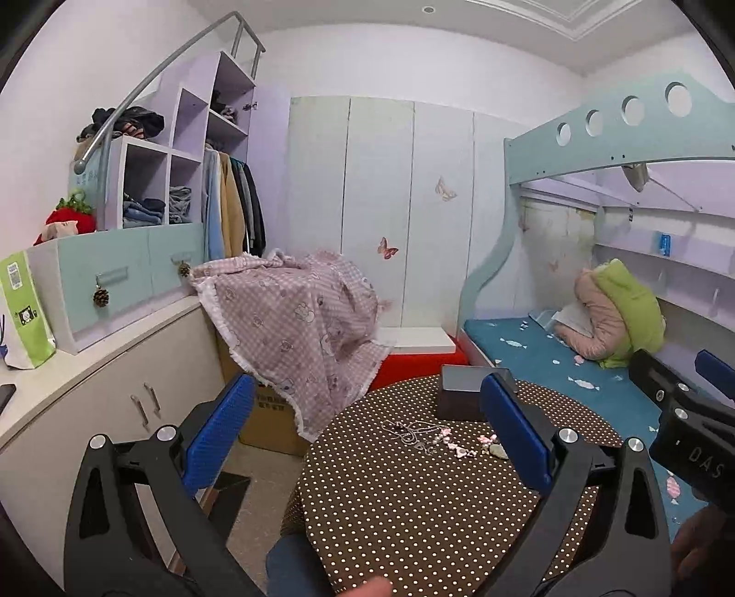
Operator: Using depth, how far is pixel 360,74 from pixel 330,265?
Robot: 128 cm.
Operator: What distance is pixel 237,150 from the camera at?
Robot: 141 cm.
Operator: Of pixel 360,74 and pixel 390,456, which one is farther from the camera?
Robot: Pixel 360,74.
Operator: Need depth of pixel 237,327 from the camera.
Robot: 99 cm.
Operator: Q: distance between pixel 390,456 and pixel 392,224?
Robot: 145 cm.
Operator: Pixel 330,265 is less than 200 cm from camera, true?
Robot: Yes.
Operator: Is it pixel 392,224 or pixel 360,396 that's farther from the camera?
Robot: Pixel 392,224.
